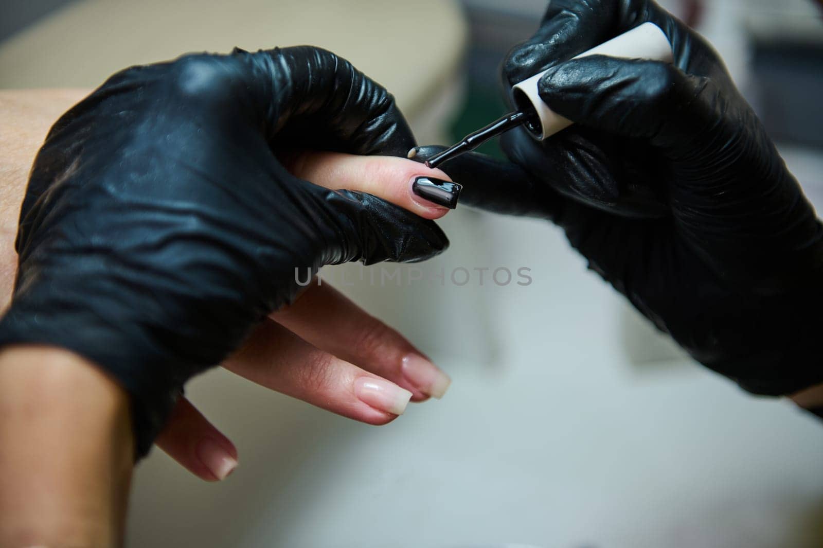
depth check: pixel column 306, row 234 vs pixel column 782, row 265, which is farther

Pixel column 782, row 265.

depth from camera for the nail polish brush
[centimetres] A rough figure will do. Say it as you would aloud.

Twenty-one centimetres.

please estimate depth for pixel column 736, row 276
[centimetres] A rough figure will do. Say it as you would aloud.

Twenty-three centimetres.

